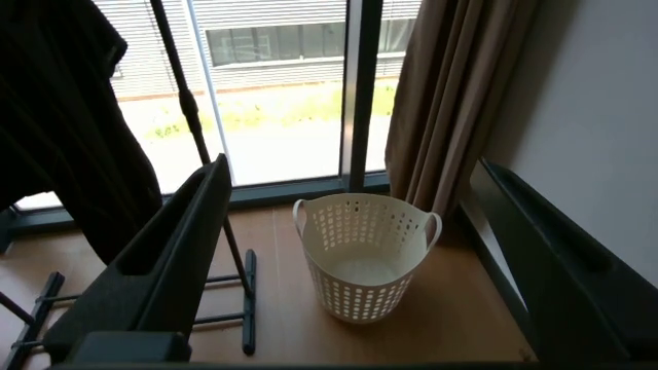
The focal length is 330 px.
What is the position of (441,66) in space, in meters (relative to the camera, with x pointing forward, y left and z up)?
(1.071, -0.362, 0.382)

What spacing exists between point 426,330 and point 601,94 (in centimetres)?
88.7

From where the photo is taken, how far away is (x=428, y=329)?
3.853ft

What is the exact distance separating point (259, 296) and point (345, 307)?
34.7 centimetres

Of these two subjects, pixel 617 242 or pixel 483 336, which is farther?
pixel 483 336

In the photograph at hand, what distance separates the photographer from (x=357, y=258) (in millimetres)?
1351

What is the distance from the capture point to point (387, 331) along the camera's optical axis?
1164 mm

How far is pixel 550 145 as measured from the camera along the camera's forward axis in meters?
0.974

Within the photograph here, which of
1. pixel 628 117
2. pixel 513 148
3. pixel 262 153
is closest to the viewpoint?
pixel 628 117

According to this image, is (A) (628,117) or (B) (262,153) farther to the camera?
(B) (262,153)

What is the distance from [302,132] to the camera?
1.599 meters

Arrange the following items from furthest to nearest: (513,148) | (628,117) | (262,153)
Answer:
(262,153)
(513,148)
(628,117)

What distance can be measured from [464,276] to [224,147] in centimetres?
120.9

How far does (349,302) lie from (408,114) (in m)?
0.710

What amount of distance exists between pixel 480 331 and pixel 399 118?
0.837m

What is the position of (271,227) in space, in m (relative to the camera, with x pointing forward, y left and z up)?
(1.501, 0.260, -0.195)

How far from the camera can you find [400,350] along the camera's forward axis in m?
1.115

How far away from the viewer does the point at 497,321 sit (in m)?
1.200

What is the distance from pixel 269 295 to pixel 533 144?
1.044 meters

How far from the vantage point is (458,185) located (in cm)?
136.0

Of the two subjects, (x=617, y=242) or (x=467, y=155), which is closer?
(x=617, y=242)

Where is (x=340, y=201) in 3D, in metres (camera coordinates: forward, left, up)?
(1.236, -0.042, -0.064)

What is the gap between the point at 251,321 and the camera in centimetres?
114.8
